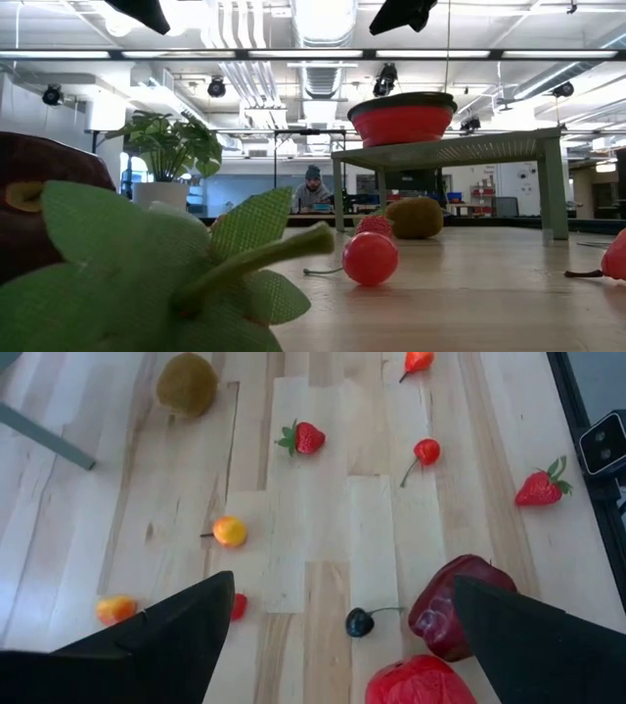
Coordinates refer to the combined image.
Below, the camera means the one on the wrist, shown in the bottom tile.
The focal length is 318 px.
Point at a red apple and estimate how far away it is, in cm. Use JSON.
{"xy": [420, 683], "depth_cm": 21.2}
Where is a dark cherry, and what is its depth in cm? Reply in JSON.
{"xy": [359, 623], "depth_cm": 26.8}
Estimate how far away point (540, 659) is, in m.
0.070
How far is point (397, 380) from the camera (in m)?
0.367
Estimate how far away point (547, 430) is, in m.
0.326
